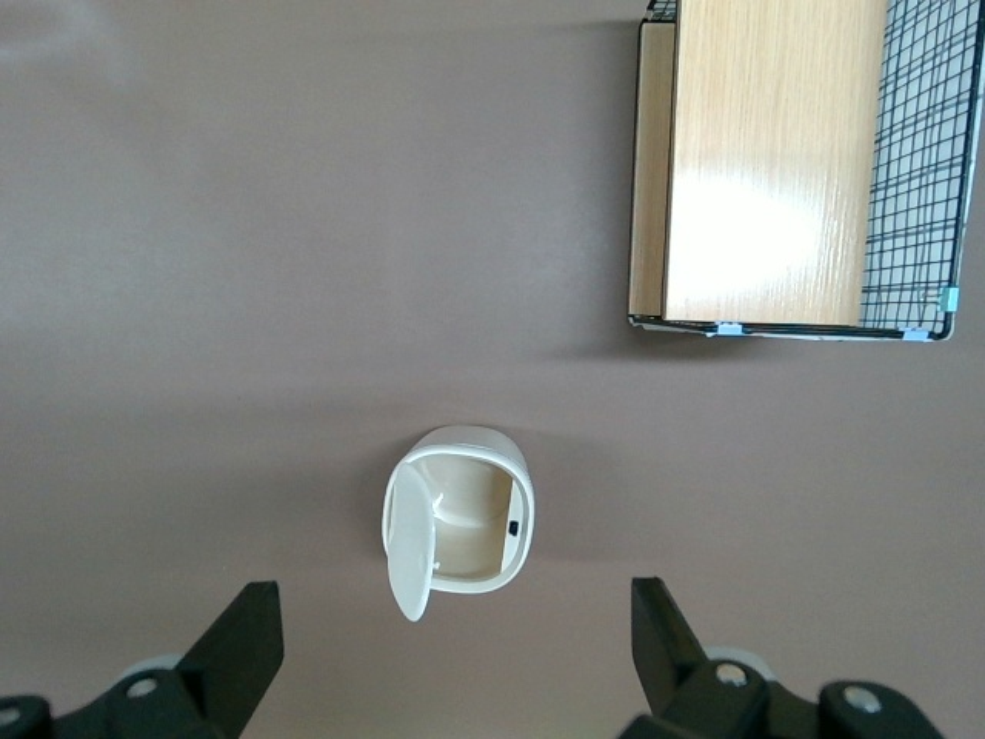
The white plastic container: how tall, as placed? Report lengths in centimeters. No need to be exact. 22
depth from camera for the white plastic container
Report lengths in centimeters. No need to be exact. 64
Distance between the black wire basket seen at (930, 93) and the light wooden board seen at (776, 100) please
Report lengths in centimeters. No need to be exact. 10
